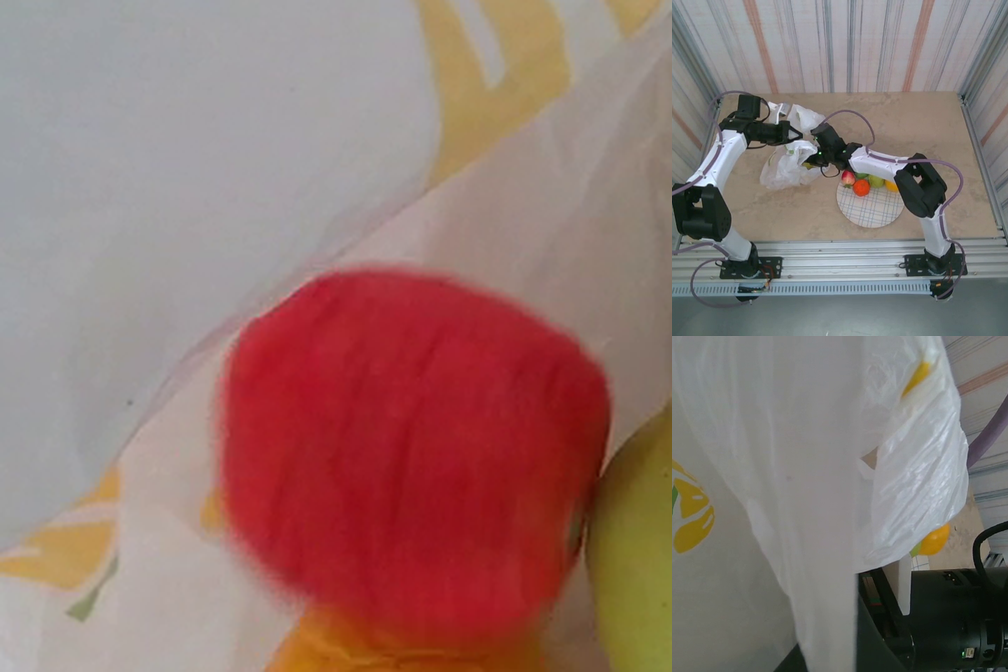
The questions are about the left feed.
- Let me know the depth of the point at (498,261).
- about 9.6 inches
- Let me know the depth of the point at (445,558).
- about 5.3 inches
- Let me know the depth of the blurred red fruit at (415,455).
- about 5.3 inches
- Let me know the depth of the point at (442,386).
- about 5.4 inches
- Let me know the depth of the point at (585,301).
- about 8.7 inches
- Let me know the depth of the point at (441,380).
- about 5.4 inches
